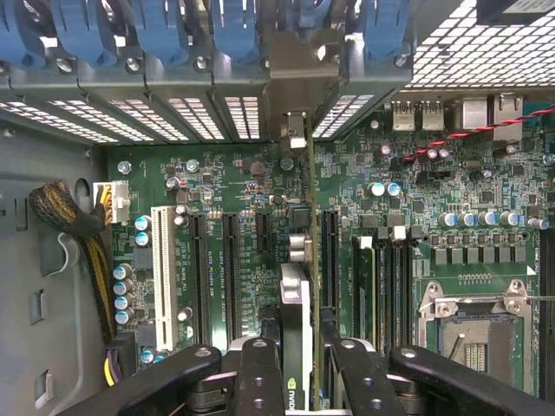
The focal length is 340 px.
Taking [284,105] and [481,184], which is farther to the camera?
[481,184]

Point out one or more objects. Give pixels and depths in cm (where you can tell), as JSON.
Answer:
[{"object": "CPU socket", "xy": [473, 321], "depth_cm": 21.8}, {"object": "gpu", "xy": [297, 299]}, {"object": "blue clips", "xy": [235, 26], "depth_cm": 9.0}]

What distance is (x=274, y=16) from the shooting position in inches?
3.86

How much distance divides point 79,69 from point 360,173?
161mm

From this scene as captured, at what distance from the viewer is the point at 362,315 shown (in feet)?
0.70

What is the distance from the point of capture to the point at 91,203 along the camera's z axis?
0.20m

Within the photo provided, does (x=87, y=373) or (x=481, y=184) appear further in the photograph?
(x=481, y=184)

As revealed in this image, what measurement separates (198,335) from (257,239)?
0.07 meters

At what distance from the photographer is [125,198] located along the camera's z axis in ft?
0.66

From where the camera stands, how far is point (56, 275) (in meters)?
0.17

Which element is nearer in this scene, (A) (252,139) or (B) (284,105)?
(B) (284,105)

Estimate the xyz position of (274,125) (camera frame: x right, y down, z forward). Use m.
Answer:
(-0.001, -0.040, 0.157)

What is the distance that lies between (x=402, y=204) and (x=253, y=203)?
9.5 cm

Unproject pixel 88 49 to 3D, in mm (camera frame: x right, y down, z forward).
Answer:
(-51, -44, 92)

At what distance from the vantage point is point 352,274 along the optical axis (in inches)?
8.51

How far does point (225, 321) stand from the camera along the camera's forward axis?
215mm

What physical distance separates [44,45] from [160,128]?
0.07 meters

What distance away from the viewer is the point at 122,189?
20.0 cm
